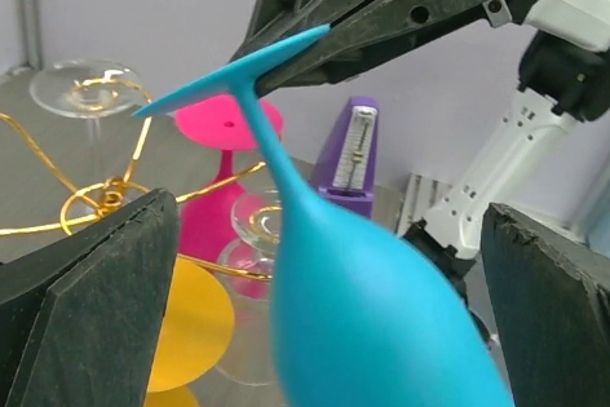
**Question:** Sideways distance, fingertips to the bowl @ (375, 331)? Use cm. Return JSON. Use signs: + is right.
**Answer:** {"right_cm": 1.4}

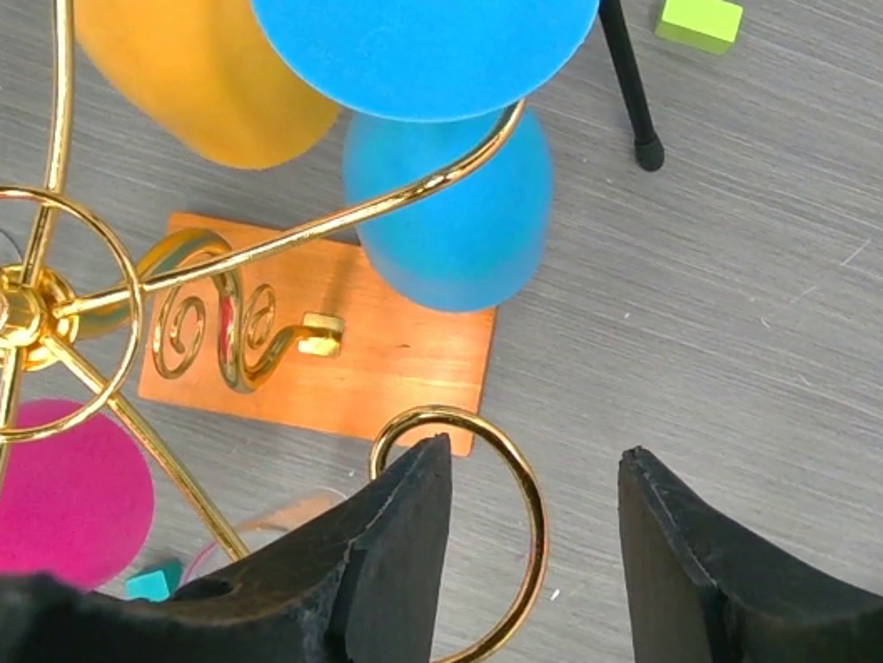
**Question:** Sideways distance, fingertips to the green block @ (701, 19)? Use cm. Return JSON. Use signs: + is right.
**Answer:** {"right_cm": 10.5}

